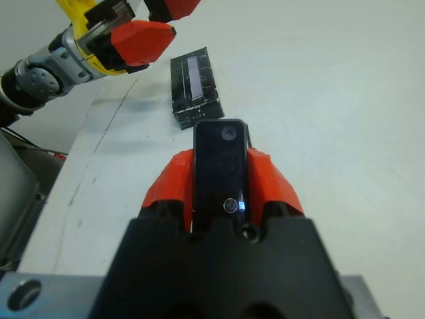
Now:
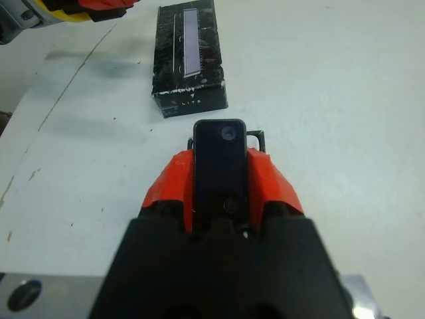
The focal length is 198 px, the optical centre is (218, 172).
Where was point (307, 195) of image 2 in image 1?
[285, 162]
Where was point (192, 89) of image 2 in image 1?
[198, 106]
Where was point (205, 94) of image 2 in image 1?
[207, 109]
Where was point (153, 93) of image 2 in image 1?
[173, 113]
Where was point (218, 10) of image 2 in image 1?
[212, 54]
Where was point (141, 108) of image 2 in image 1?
[164, 127]
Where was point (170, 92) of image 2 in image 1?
[184, 110]
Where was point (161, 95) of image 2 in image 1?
[179, 113]
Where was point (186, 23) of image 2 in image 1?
[190, 67]
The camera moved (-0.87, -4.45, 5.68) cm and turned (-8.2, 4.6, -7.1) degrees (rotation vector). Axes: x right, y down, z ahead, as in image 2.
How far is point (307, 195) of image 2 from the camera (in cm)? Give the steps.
In image 1: (285, 162)
Lens distortion: small
Without the rotation = (285, 162) rotated by (8.2, -4.6, 7.1) degrees = (271, 141)
Parallax in y = 141 − 195 = -54 px
Pixels from centre = 141 − 172 = -31 px
Depth = (focal length × move down − pixels from centre × move ahead) ÷ parallax = (198 × (-4.45) − (-31) × 5.68) ÷ (-54) = (-881.1 − (-176.08)) ÷ (-54) = -705.02 ÷ (-54) = 13.1 cm
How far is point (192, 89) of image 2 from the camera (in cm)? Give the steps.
In image 1: (198, 106)
Lens distortion: small
Without the rotation = (198, 106) rotated by (8.2, -4.6, 7.1) degrees = (191, 69)
Parallax in y = 69 − 89 = -20 px
Pixels from centre = 69 − 172 = -103 px
Depth = (focal length × move down − pixels from centre × move ahead) ÷ parallax = (198 × (-4.45) − (-103) × 5.68) ÷ (-20) = (-881.1 − (-585.04)) ÷ (-20) = -296.06 ÷ (-20) = 14.8 cm
